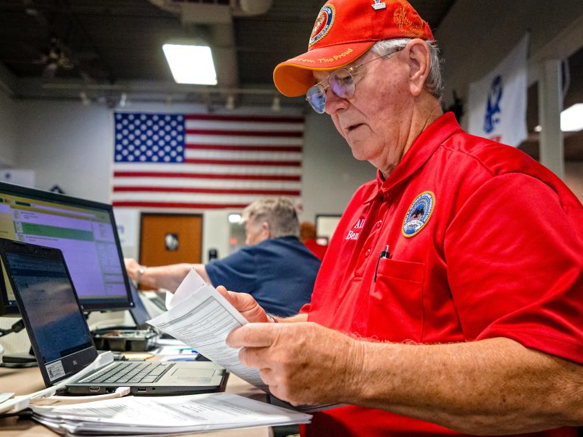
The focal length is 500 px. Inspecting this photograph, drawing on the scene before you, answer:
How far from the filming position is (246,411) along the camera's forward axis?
762 mm

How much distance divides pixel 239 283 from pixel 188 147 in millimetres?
5794

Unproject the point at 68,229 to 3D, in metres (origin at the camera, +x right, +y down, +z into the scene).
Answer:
(-0.67, 0.03, 1.51)

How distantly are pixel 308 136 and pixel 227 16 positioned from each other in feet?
9.75

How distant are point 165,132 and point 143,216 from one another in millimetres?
1415

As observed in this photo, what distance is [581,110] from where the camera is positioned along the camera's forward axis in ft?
22.3

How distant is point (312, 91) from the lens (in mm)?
1271

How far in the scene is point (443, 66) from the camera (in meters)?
1.22

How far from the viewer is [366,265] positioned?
1059 mm

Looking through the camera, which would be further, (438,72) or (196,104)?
(196,104)

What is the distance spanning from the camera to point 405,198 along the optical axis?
1.02m

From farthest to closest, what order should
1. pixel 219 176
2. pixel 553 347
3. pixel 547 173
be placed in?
pixel 219 176, pixel 547 173, pixel 553 347

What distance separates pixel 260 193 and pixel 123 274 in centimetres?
644

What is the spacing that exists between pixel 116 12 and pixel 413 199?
257 inches

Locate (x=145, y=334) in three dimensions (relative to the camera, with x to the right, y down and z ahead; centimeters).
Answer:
(-49, 39, 166)

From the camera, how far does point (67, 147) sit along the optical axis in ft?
27.7

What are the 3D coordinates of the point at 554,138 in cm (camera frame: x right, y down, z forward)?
(202, -62, 385)

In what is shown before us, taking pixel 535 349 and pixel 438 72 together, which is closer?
pixel 535 349

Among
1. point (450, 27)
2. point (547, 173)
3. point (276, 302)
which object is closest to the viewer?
point (547, 173)

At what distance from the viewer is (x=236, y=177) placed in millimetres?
8143

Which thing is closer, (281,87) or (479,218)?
(479,218)

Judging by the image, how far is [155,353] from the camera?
1562mm

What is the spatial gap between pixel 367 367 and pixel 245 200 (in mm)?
7548
